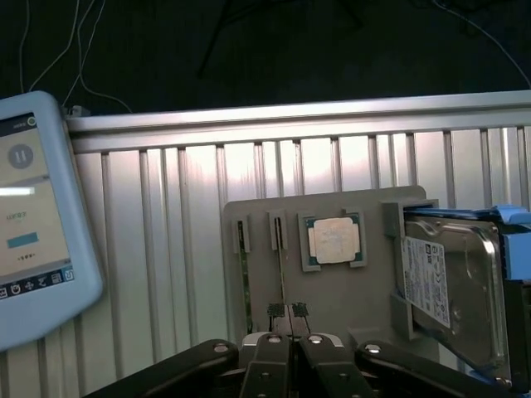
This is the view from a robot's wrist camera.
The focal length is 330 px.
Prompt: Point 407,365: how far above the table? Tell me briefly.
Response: It's 24.9 centimeters up.

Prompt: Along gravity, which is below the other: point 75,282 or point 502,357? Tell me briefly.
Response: Point 75,282 is lower.

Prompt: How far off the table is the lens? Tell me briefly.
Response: The camera is at 33.9 centimeters.

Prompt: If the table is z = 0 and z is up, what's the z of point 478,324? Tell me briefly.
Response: Its height is 13.4 centimeters.

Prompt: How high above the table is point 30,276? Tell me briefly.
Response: It's 3.3 centimeters up.

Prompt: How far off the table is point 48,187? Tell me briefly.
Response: It's 3.2 centimeters up.

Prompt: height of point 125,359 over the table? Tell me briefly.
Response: It's 0.0 centimeters up.

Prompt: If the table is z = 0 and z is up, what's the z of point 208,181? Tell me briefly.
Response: Its height is 0.0 centimeters.

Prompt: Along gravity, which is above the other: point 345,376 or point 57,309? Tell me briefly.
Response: It's point 345,376.

